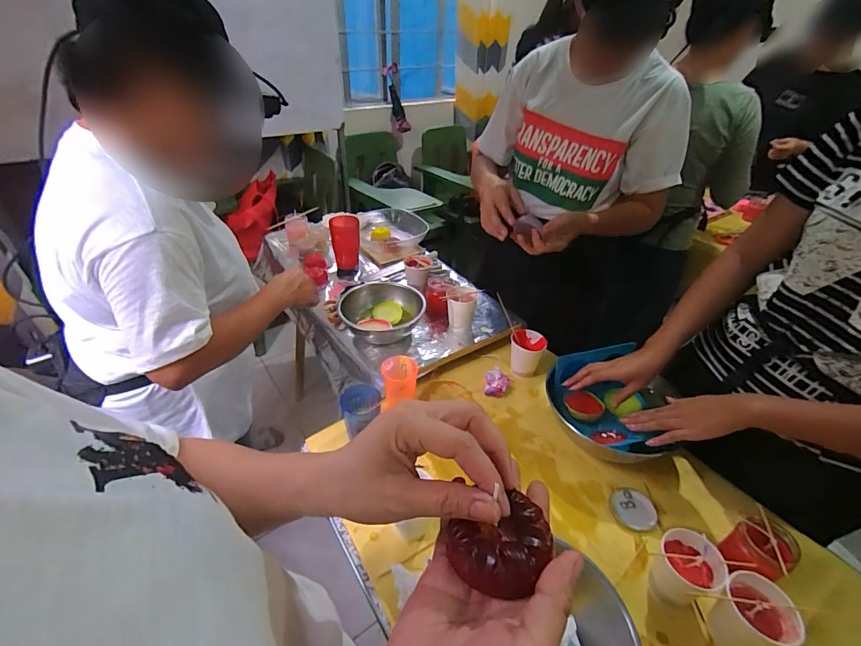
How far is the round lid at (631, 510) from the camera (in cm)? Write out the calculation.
Edge pixels: (611, 510), (657, 511)
Physical size ≈ 7.3 cm
Apparent size = √((657 - 611)² + (511 - 510)²) = 46 px
Focal length ≈ 400 px
Depth = focal length × physical size / apparent size = 400 × 7.3 / 46 = 63.5 cm
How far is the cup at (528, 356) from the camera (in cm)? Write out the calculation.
Edge pixels: (526, 329), (526, 377)
Physical size ≈ 10.6 cm
Apparent size = 377 - 329 = 48 px
Depth = focal length × physical size / apparent size = 400 × 10.6 / 48 = 88.3 cm
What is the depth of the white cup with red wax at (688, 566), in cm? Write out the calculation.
Edge pixels: (648, 571), (728, 571)
Physical size ≈ 10.9 cm
Apparent size = 728 - 648 = 80 px
Depth = focal length × physical size / apparent size = 400 × 10.9 / 80 = 54.5 cm
